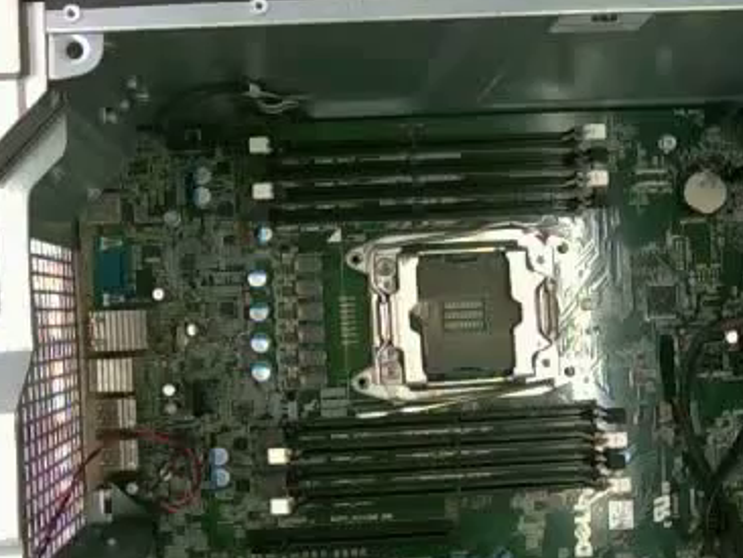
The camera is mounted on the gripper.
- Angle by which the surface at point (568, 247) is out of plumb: 86°
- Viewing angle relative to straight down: 6°
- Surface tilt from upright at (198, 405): 86°
